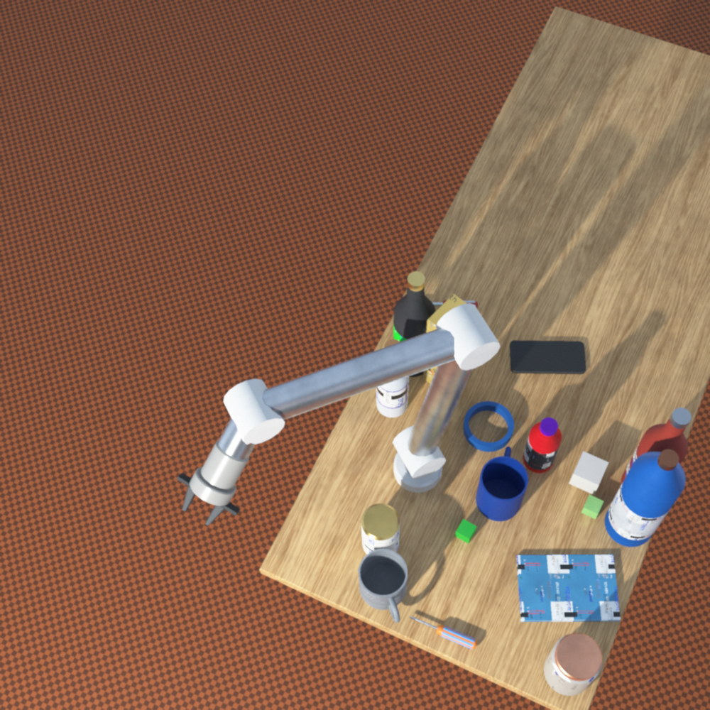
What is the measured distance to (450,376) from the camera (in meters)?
1.675

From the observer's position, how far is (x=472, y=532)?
6.341 ft

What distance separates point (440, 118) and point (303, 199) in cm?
54.2

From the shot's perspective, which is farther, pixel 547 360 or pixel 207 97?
pixel 207 97

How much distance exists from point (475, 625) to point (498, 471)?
0.277 m

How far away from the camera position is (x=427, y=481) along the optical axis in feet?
6.468

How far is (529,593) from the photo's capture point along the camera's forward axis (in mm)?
1896

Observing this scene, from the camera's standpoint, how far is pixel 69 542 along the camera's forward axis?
2921mm

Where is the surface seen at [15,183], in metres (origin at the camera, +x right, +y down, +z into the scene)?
(-1.088, -0.549, 3.481)

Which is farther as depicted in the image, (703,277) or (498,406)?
(703,277)

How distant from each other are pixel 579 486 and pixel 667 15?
2.353 meters

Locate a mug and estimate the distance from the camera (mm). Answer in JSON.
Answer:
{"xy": [502, 485], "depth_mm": 1997}

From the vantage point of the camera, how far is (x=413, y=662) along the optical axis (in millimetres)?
2754

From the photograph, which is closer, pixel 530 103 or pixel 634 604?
pixel 530 103

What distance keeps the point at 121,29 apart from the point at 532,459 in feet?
8.230

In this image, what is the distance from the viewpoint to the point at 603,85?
243.5cm

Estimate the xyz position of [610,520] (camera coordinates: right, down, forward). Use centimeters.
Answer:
(45.1, 29.3, 192.0)

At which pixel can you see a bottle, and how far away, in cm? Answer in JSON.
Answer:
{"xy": [542, 446], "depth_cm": 191.2}

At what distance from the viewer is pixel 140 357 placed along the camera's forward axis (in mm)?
3178
